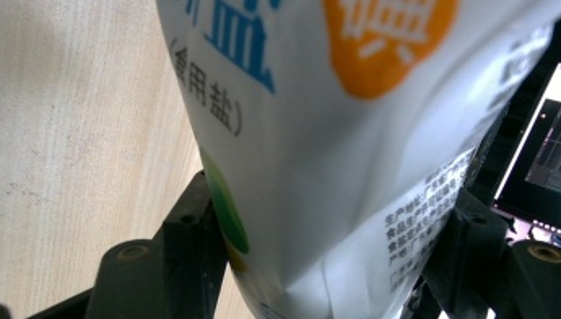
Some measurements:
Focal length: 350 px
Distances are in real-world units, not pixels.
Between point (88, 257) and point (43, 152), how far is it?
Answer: roughly 7.0 cm
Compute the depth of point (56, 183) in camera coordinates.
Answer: roughly 16.7 cm
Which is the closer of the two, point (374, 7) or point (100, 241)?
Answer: point (374, 7)
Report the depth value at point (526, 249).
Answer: roughly 6.8 cm
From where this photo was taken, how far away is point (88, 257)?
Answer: roughly 19.6 cm
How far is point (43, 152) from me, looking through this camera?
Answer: roughly 15.7 cm
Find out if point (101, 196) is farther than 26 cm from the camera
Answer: nope
